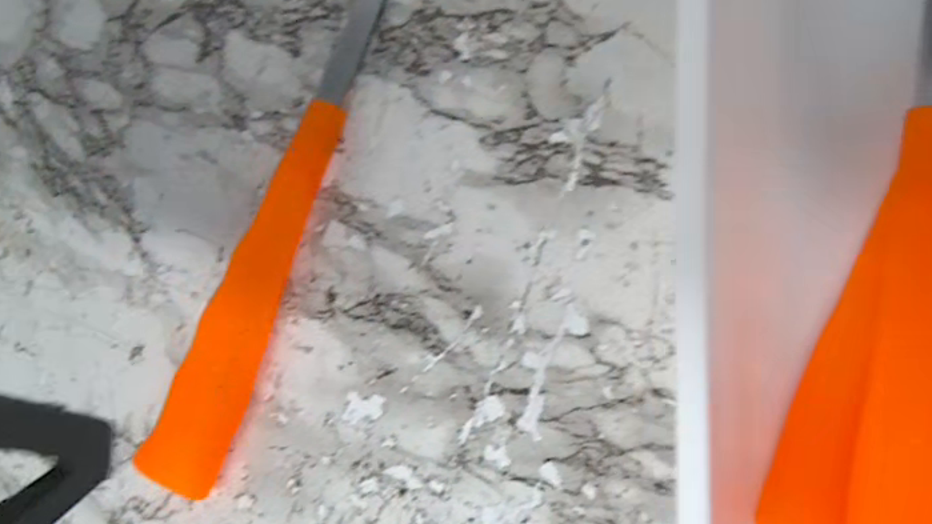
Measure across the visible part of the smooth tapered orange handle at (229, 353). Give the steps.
Real span ≈ 14.3 cm
Opposite edges: (166, 487), (345, 111)
Apparent span = √((345 − 166)² + (487 − 111)²) = 416 px
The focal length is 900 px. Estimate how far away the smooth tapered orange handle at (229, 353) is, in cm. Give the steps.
Distance = focal length × real span ÷ apparent span = 900 × 14.3 ÷ 416 = 30.9 cm
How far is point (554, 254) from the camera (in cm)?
30.6
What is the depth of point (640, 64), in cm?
30.1
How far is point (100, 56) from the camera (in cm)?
37.2
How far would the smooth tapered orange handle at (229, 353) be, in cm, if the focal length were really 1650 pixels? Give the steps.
Distance = focal length × real span ÷ apparent span = 1650 × 14.3 ÷ 416 = 56.7 cm
